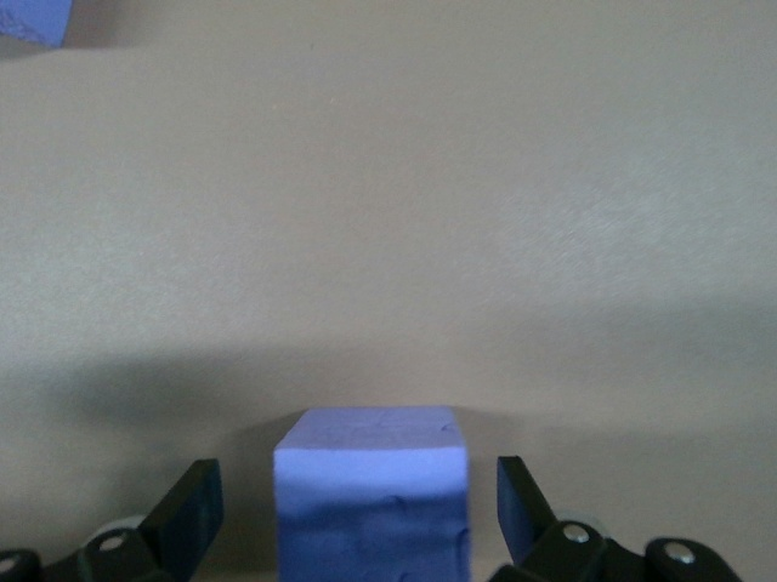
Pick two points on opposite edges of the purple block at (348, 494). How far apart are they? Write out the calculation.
Actual size ≈ 5.8 cm
Edge pixels: (274, 494), (468, 494)
Size in the image = 468 − 274 = 194 px
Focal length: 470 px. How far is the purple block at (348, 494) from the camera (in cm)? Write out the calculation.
Depth = focal length × actual size / size in the image = 470 × 5.8 / 194 = 14.1 cm
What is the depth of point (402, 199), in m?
0.20
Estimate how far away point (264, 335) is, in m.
0.20
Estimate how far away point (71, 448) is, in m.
0.20
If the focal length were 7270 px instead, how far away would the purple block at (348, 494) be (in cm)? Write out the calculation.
Depth = focal length × actual size / size in the image = 7270 × 5.8 / 194 = 217.4 cm
